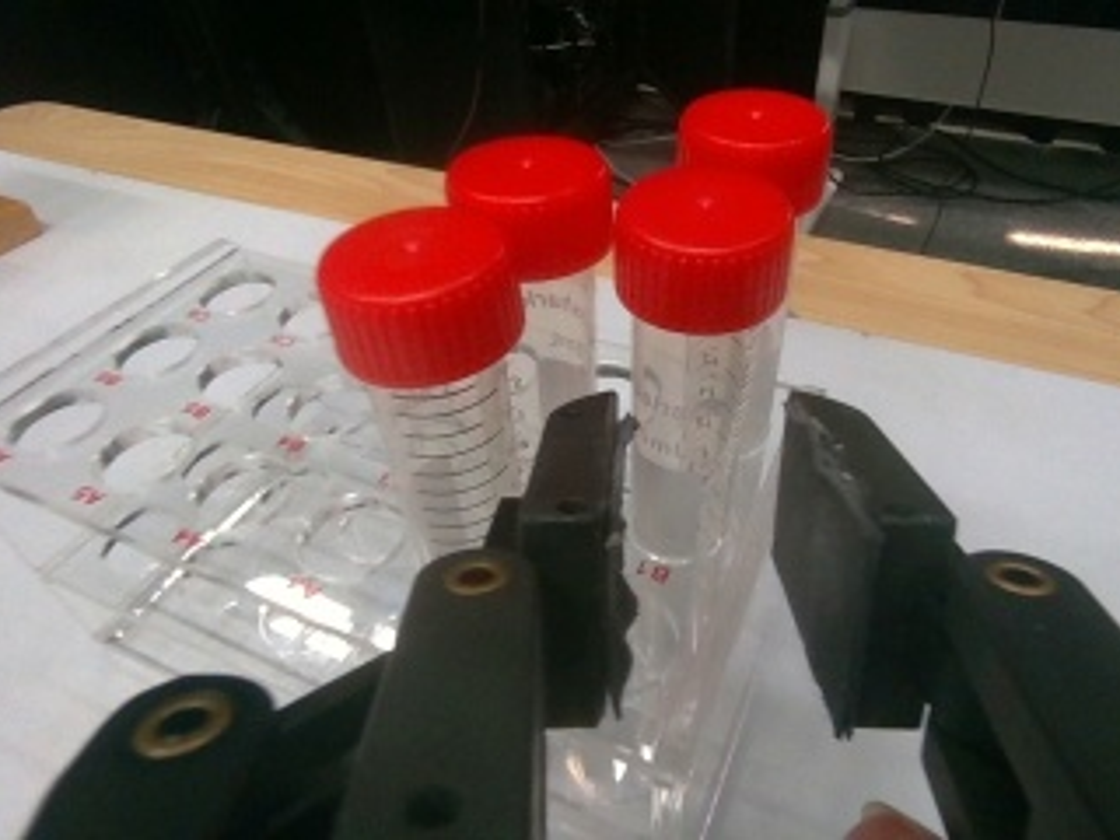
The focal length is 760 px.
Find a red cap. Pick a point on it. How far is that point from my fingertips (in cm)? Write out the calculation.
Where the fingertips would meet: at (685, 463), depth: about 11.2 cm
Red cap: at (418, 285), depth: about 7.5 cm
Ahead = object depth - fingertip depth = 7.5 - 11.2 = -3.7 cm
Right of the fingertips: about -2.9 cm
Down from the fingertips: about -2.0 cm
Distance = sqrt(ahead^2 + right^2 + down^2) = sqrt((-3.7)^2 + (-2.9)^2 + (-2.0)^2) = 5.1 cm
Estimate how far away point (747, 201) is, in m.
0.09
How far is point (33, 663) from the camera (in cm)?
18.6
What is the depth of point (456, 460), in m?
0.09
